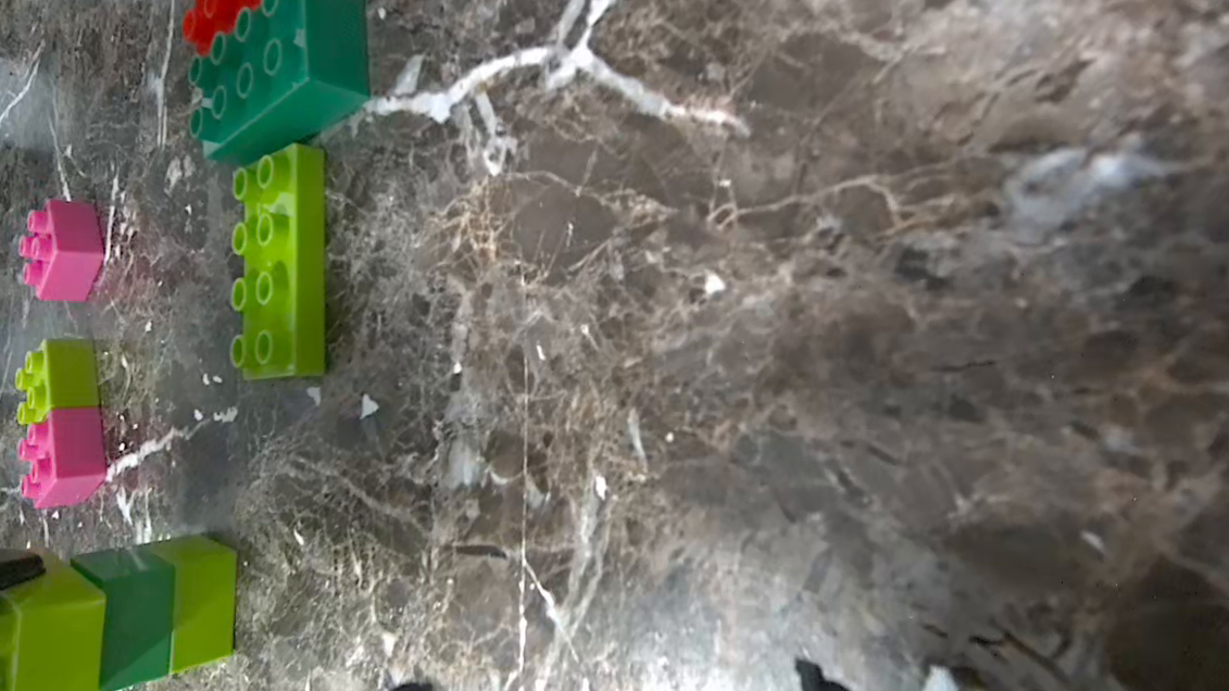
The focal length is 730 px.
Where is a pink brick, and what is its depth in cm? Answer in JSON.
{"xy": [64, 231], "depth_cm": 33.4}
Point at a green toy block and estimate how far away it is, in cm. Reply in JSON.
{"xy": [281, 77], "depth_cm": 20.2}
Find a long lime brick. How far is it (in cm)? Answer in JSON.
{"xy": [201, 630], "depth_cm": 23.1}
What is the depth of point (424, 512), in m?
0.182
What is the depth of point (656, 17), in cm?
14.5
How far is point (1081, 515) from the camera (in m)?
0.096
